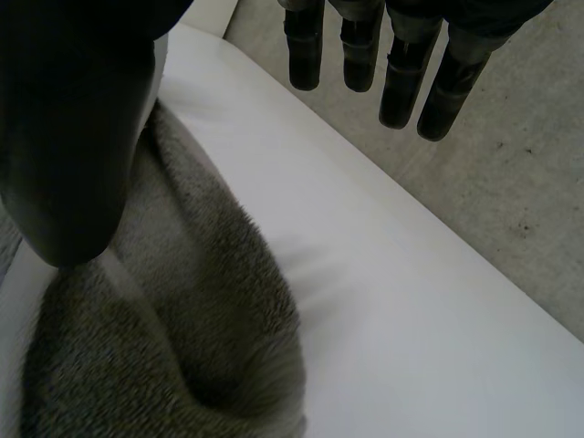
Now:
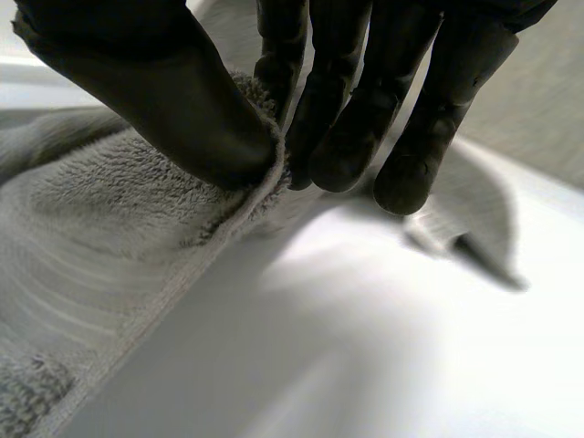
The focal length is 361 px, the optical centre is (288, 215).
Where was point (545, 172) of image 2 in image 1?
[387, 169]
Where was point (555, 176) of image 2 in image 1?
[393, 175]
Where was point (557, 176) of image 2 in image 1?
[395, 175]
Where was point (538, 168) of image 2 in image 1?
[383, 165]
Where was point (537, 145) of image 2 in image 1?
[386, 144]
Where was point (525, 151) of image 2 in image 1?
[375, 147]
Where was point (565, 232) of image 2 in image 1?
[375, 220]
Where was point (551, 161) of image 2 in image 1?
[393, 160]
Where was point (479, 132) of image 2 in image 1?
[344, 122]
